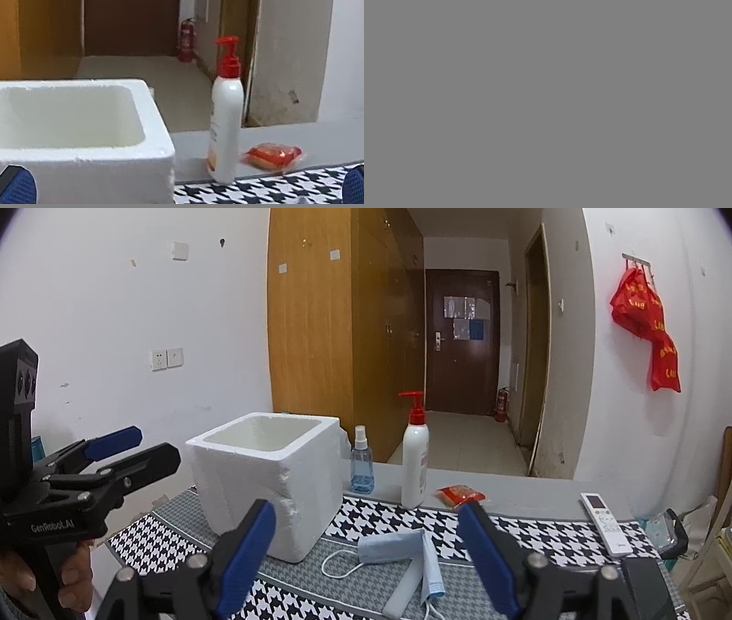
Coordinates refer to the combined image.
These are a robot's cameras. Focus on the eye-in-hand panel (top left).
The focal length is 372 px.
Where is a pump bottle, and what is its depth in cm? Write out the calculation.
Position in the image: (225, 122)
Endpoints: (221, 183), (232, 35)
Apparent span = √((232 − 221)² + (183 − 35)²) = 148 px
Physical span ≈ 20.1 cm
Depth = focal length × physical span ÷ apparent span = 372 × 20.1 ÷ 148 = 50.5 cm
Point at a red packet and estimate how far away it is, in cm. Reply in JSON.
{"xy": [273, 156], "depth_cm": 52.8}
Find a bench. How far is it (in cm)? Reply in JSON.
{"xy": [336, 144], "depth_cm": 60.8}
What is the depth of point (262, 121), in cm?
220.1
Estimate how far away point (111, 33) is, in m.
3.955
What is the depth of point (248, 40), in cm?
287.0
